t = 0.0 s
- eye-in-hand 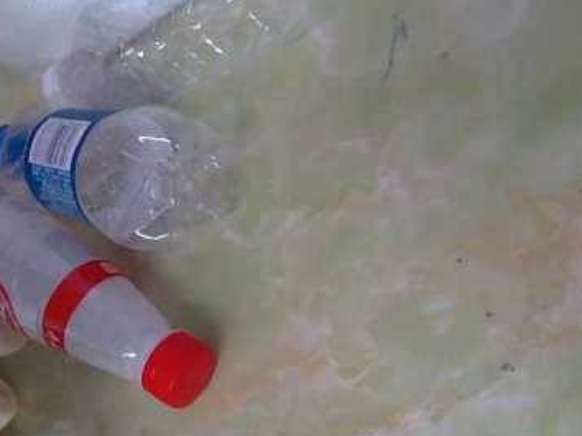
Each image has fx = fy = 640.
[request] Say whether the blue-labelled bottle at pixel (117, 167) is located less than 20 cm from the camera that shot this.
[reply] No.
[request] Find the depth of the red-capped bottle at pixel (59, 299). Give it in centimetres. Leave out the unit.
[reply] 28.8
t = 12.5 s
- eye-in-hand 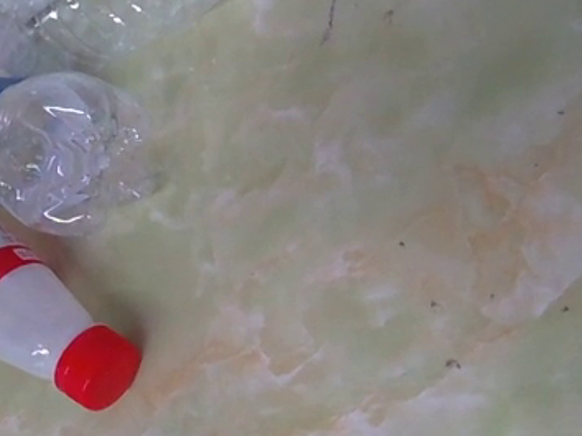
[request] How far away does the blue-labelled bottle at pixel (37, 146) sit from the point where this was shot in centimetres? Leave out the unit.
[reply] 23.6
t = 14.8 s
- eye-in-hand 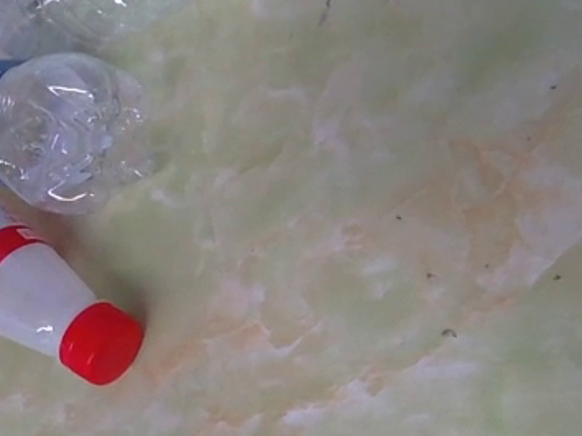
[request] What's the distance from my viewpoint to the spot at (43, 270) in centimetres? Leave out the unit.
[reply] 26.4
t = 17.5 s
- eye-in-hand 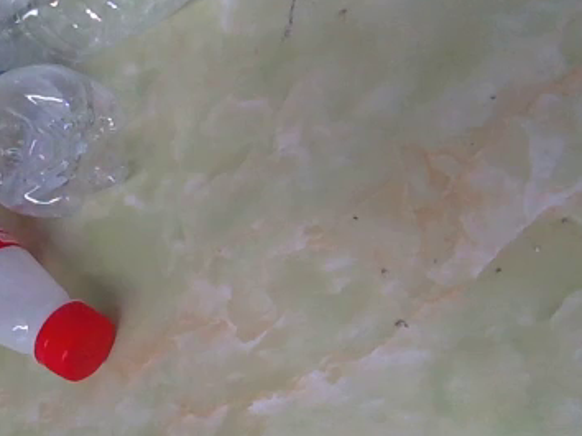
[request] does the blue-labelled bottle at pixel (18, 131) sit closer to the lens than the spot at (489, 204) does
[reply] No.
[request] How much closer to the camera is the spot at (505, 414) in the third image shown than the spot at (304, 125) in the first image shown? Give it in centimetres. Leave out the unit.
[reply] 9.3
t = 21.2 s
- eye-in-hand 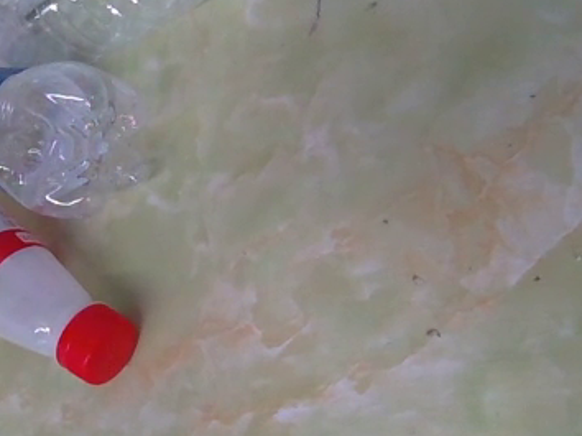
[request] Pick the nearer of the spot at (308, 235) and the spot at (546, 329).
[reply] spot at (546, 329)
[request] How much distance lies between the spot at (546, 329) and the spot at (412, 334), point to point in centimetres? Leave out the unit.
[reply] 4.3
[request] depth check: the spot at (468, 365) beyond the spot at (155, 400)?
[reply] No.
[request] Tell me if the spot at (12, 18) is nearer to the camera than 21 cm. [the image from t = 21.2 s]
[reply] No.
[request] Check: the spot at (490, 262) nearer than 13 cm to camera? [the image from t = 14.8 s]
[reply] No.
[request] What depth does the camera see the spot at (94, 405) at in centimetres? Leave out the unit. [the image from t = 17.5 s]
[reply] 27.7
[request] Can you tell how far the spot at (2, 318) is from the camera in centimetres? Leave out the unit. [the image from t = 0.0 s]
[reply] 30.8
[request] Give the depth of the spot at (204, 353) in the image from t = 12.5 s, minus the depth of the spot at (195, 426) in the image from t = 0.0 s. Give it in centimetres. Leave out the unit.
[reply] -4.3
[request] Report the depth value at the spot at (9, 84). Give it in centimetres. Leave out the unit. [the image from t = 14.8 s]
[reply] 24.7
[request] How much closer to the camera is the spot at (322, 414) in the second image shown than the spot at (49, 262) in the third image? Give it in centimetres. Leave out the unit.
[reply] 5.2
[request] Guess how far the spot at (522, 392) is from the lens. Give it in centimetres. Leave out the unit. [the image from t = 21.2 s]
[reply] 19.6
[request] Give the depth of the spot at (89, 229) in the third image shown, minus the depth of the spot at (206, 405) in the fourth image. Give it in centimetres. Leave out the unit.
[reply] 4.0
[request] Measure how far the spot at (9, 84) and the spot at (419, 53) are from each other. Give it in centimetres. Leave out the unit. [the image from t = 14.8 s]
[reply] 15.6
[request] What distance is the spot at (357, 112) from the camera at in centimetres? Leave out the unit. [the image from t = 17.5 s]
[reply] 24.2
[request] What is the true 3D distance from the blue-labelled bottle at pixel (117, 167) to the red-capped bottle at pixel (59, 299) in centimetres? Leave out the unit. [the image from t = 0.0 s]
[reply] 6.9
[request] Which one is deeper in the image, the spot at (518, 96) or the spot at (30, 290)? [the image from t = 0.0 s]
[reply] spot at (30, 290)
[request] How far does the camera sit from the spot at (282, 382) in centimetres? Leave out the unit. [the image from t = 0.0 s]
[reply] 26.9
